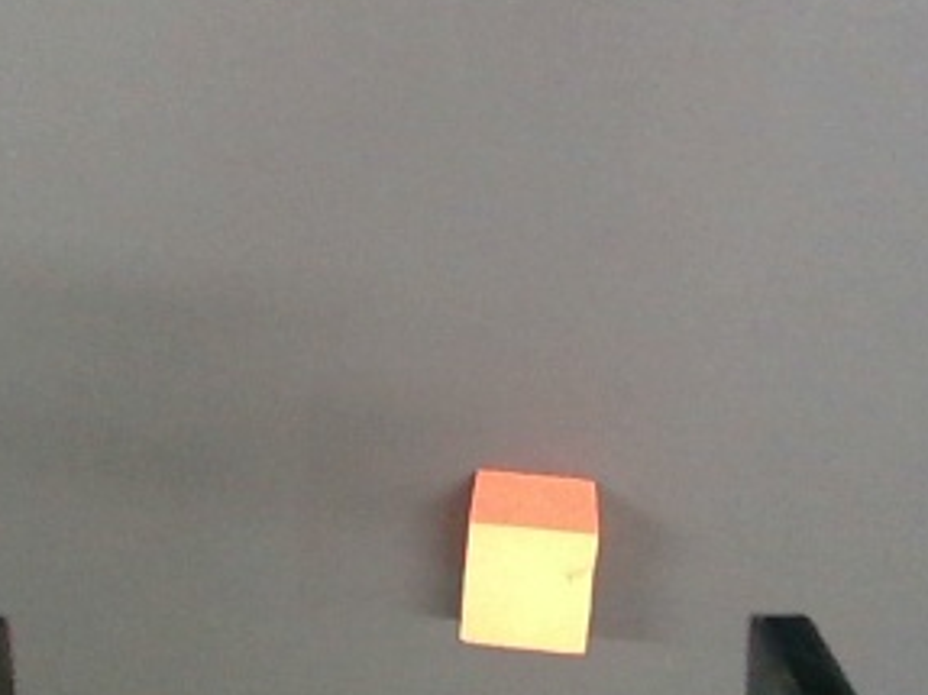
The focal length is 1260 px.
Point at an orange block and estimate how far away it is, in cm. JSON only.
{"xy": [535, 528], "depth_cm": 58.2}
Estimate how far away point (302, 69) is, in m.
0.605
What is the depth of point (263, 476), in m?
0.649
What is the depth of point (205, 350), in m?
0.639
